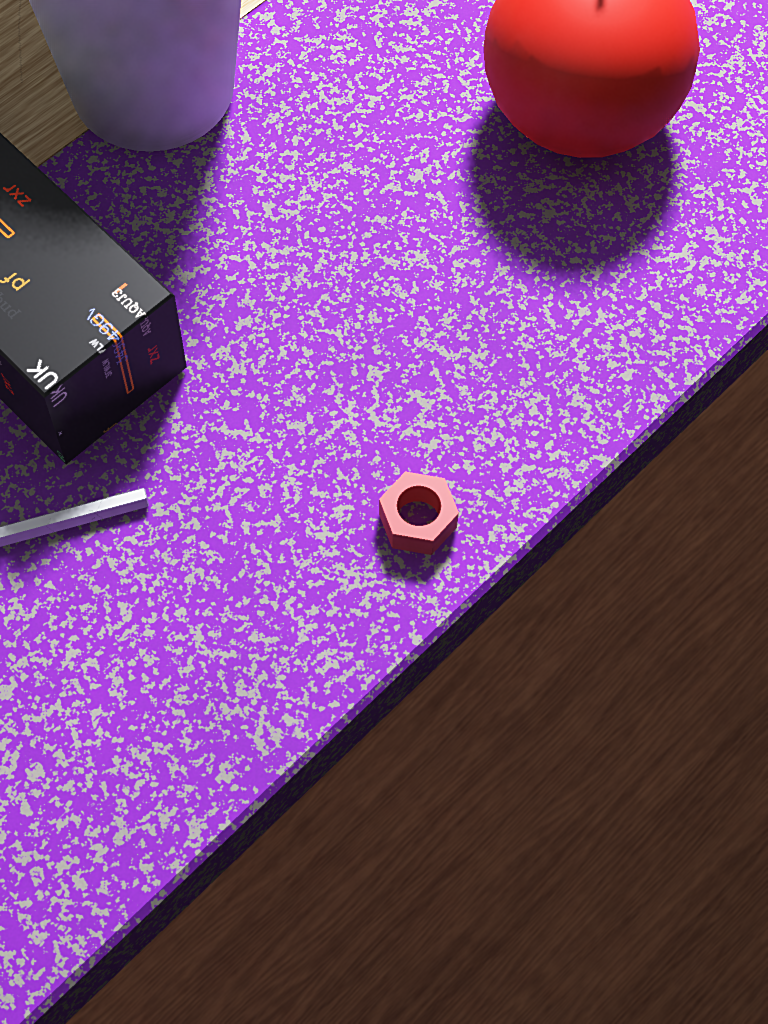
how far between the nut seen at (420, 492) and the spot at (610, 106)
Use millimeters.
124 millimetres
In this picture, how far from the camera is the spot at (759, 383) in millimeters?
1292 millimetres
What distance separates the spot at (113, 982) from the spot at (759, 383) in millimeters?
602 millimetres
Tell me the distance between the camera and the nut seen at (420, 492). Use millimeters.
506 millimetres
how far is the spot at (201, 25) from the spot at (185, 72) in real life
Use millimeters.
20 millimetres
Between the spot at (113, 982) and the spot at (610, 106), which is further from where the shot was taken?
The spot at (113, 982)
